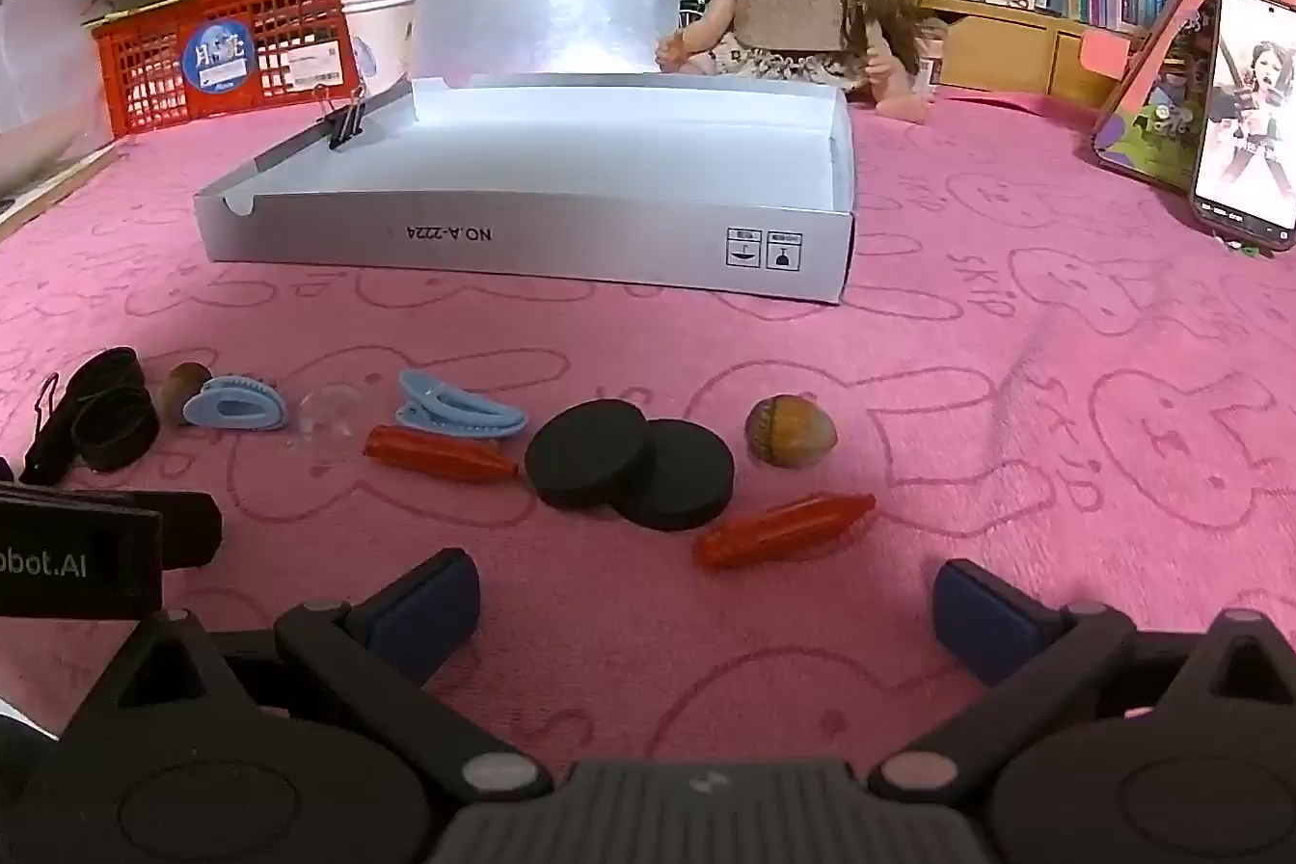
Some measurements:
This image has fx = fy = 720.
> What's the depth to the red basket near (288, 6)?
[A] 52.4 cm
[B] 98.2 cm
[A]
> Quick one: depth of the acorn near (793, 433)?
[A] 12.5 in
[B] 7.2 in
[B]
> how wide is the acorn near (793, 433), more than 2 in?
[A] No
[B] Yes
[A]
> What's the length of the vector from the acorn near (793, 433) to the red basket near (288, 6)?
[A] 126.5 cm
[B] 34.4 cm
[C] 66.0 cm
[C]
